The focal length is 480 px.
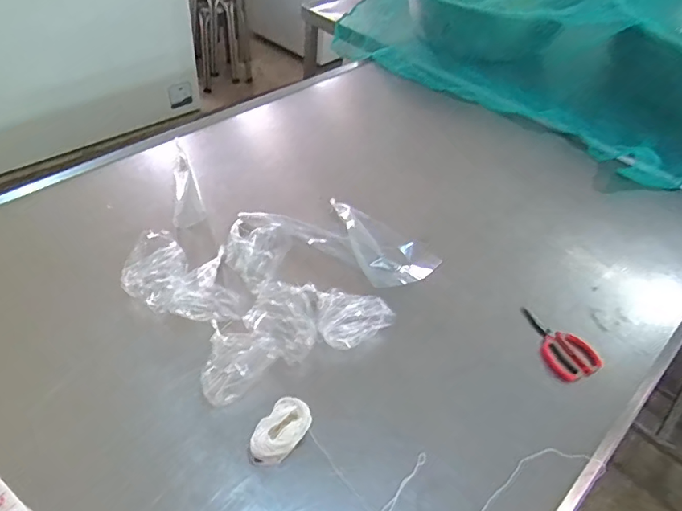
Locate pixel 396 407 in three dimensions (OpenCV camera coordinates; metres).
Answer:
(0.085, 0.237, 0.749)

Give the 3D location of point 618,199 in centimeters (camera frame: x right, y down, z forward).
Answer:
(61.7, -12.5, 112.1)

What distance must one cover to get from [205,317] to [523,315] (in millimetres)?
553

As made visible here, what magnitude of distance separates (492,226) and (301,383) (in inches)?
24.16

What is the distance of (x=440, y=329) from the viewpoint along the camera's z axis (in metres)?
0.841

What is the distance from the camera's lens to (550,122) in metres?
1.313

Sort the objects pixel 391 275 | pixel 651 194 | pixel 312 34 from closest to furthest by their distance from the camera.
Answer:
pixel 391 275 < pixel 651 194 < pixel 312 34

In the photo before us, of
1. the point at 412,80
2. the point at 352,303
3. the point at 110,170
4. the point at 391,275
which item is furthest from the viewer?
the point at 412,80

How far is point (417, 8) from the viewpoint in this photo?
5.112 ft

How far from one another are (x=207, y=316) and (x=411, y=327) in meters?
0.344

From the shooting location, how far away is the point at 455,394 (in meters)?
0.770

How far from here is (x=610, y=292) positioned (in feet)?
3.038

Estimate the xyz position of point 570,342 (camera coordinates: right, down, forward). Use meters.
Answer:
(0.378, 0.145, 0.824)

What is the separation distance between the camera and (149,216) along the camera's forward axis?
102.9 centimetres

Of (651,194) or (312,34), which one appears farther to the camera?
(312,34)

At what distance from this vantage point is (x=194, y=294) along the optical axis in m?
0.767

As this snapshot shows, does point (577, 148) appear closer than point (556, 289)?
No

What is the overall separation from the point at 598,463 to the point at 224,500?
0.513 meters

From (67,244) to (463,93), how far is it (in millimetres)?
1118

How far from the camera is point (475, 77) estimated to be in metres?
1.497

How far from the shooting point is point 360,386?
29.87 inches

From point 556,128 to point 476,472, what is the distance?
0.966m

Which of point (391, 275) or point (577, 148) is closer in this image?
point (391, 275)
